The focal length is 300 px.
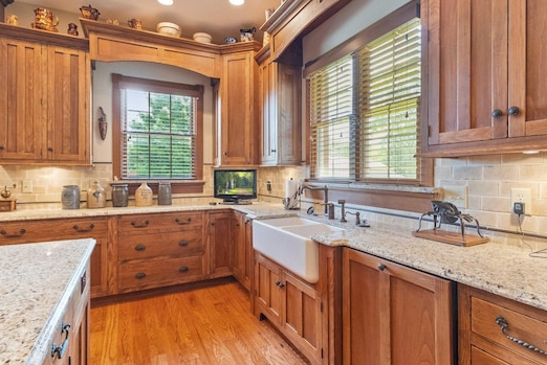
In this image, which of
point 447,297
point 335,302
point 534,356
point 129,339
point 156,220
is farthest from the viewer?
point 156,220

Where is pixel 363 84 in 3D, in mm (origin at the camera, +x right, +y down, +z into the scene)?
(687, -759, 2305)

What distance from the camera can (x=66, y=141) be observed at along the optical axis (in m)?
3.01

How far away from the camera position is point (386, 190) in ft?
6.93

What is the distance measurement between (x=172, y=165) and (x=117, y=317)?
1773 millimetres

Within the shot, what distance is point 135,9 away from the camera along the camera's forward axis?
3.20m

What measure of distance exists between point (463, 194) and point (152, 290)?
9.94 ft

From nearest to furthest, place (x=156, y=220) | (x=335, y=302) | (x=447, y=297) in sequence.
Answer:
1. (x=447, y=297)
2. (x=335, y=302)
3. (x=156, y=220)

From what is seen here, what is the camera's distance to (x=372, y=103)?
7.30 ft

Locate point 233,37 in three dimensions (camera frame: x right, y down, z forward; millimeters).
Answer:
(-522, -1888, 3851)

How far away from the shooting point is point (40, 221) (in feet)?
8.80

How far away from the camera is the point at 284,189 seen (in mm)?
3440

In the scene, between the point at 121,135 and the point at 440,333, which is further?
the point at 121,135

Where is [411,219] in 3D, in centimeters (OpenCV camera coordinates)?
(87, 23, 194)

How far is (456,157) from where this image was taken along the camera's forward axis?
5.31 feet

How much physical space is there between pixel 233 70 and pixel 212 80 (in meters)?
0.51

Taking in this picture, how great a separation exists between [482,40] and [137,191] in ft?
10.7

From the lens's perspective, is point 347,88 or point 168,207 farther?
point 168,207

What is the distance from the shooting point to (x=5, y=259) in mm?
1238

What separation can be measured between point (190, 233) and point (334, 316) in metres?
2.02

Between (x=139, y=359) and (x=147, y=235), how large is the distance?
1224 millimetres

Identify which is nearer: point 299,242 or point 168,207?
point 299,242

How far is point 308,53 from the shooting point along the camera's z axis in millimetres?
2931
